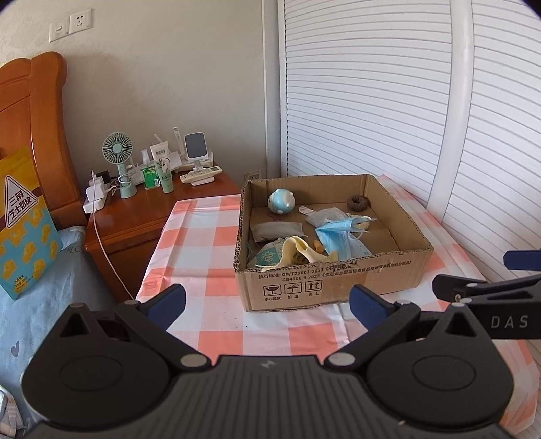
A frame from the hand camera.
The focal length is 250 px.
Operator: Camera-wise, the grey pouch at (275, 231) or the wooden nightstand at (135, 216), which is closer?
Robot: the grey pouch
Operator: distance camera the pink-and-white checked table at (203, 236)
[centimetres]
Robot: 44.3 cm
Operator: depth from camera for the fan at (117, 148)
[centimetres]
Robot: 64.6 cm
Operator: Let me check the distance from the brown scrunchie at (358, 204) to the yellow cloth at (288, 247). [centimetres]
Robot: 26.5 cm
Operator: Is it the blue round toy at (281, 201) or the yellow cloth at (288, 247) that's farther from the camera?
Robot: the blue round toy
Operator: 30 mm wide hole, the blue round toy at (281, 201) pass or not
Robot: no
